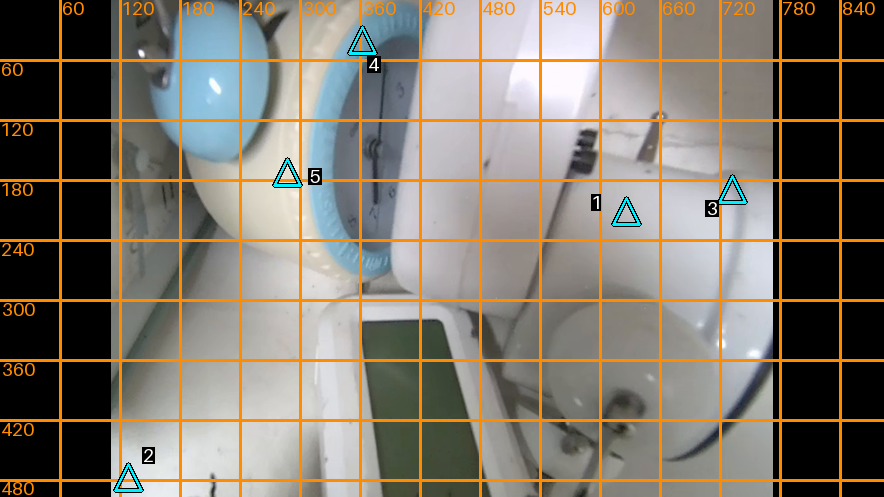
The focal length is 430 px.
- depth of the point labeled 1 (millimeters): 109
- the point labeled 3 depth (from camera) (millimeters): 114
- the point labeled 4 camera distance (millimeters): 110
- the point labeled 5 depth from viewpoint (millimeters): 106
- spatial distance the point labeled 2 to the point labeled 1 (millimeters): 141
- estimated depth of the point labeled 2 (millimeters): 98
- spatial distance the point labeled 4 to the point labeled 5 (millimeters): 36
